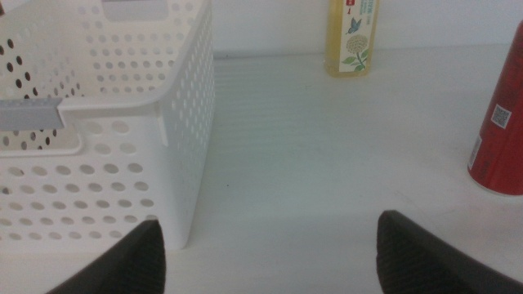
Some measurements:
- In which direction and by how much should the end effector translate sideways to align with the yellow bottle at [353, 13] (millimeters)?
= right: 112
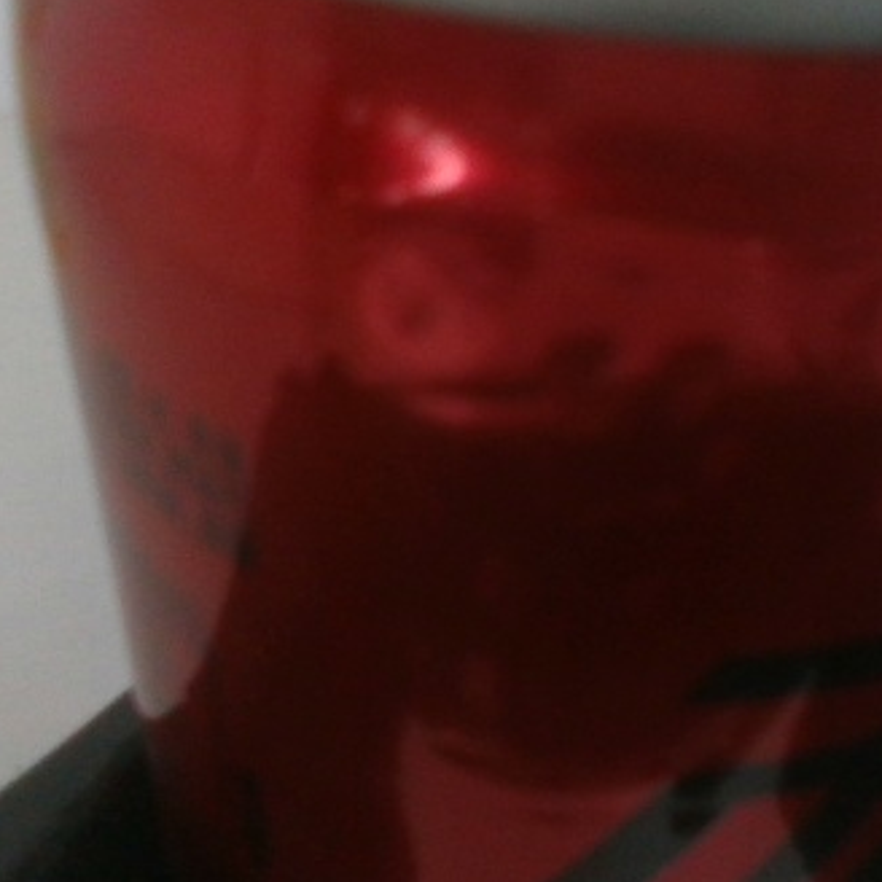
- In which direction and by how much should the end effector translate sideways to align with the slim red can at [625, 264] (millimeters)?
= right: 14
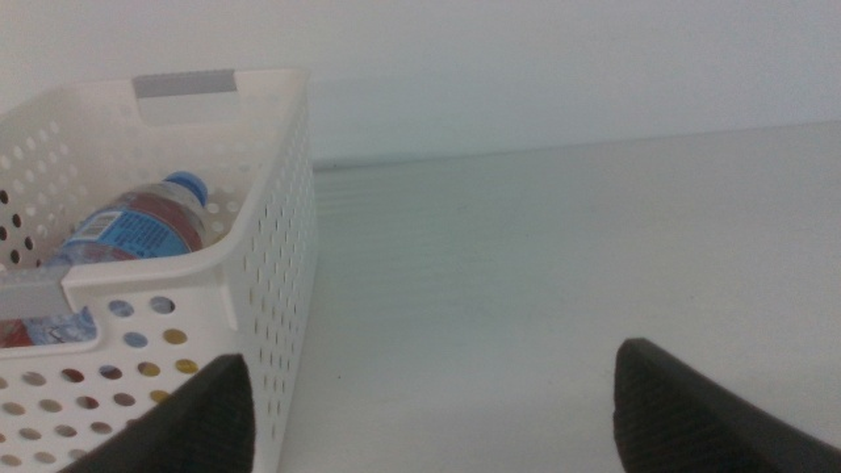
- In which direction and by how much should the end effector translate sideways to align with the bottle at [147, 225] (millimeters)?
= left: 148
